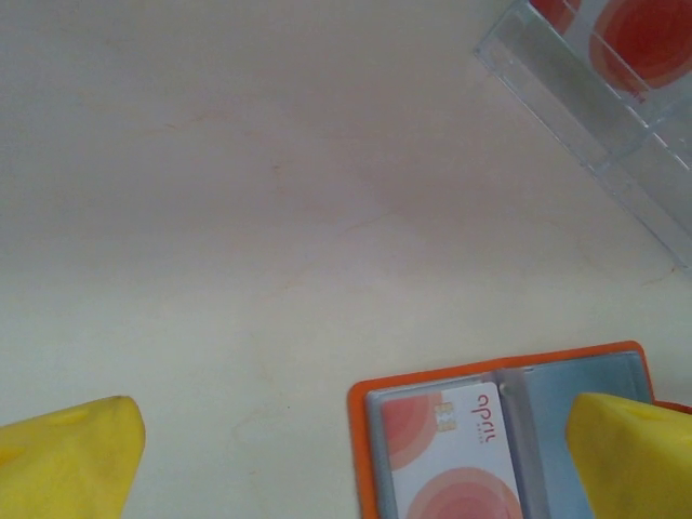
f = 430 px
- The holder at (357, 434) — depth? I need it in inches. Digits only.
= 7.2
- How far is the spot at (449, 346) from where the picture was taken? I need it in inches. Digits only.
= 8.0
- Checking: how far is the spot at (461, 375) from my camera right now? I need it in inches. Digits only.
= 7.9
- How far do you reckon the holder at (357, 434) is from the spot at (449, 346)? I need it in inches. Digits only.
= 2.3
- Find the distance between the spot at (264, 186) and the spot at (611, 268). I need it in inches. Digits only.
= 7.5
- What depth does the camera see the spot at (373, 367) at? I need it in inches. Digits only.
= 7.6
